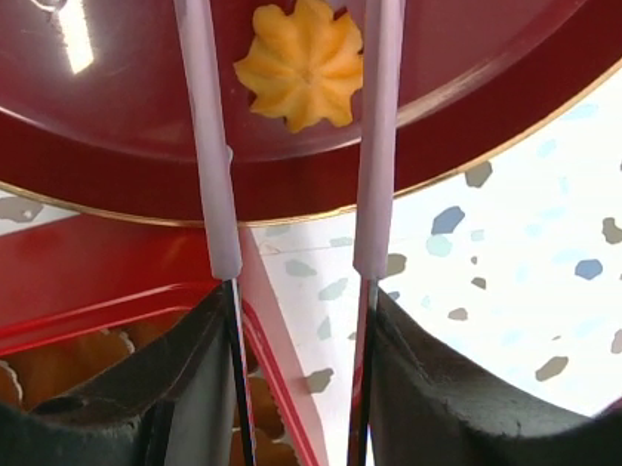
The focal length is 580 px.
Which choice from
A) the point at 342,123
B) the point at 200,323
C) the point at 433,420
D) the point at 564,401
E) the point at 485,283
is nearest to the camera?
the point at 433,420

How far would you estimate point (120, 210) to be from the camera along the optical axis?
183 mm

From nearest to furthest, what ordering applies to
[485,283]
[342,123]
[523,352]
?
[342,123] < [485,283] < [523,352]

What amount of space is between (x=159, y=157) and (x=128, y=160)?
0.010 meters

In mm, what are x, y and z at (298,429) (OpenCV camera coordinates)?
(-5, 76, 226)

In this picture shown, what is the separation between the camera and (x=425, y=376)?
0.087 meters

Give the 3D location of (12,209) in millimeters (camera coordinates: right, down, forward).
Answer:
(-108, -9, 208)

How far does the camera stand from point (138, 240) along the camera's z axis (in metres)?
0.193

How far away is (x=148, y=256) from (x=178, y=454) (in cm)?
11.9

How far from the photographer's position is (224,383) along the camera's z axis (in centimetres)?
11.1

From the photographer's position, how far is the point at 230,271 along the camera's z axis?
0.124 meters

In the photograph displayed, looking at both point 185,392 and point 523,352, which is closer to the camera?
point 185,392

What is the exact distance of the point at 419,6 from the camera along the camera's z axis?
0.593 ft

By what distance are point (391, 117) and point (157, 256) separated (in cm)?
10.0

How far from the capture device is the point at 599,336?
30.2 cm

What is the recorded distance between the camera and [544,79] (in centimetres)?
18.7

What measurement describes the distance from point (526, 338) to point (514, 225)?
0.252ft

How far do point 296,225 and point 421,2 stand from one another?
9.5cm

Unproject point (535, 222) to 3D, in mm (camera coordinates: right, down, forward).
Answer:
(95, -4, 248)

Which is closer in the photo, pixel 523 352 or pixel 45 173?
pixel 45 173

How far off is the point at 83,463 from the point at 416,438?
45 millimetres

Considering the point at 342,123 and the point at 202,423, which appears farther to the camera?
the point at 342,123

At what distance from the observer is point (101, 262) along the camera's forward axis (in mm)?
187
